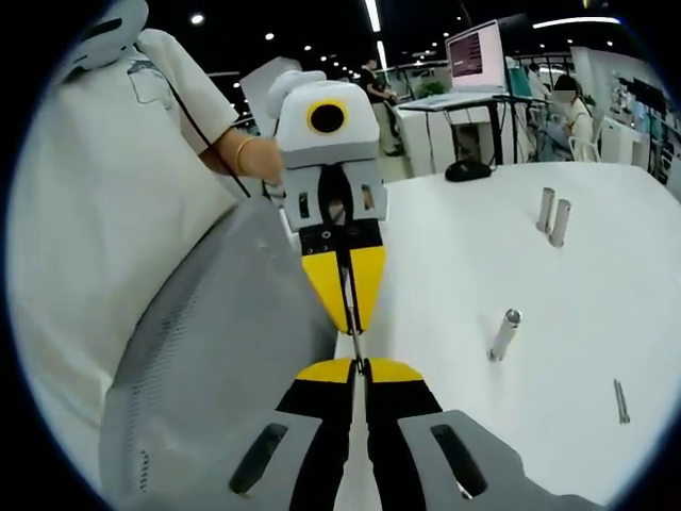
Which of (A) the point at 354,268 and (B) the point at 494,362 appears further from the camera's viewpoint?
(B) the point at 494,362

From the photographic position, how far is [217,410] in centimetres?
14.2

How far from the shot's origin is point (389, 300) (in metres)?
0.253

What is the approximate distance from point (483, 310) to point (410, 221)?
20.2 cm

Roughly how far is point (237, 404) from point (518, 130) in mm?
2377

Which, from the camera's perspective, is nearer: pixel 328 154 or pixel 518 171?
pixel 328 154

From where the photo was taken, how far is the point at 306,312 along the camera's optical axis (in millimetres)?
255

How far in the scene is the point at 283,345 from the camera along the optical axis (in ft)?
0.717

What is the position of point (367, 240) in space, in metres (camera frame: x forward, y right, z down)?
(0.133, 0.009, -0.012)

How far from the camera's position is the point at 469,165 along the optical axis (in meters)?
0.407

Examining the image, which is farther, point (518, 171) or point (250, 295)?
point (518, 171)

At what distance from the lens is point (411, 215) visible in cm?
37.5

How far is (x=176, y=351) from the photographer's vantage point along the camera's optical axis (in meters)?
0.138

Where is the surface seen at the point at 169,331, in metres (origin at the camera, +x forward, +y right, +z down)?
(0.141, -0.158, 0.062)

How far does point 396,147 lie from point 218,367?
385.9 centimetres

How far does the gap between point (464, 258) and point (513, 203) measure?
0.175 m

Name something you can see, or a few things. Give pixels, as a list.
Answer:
- loose cotter pin [619, 400]
- grey mesh chair [214, 352]

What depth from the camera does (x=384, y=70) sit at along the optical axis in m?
3.726
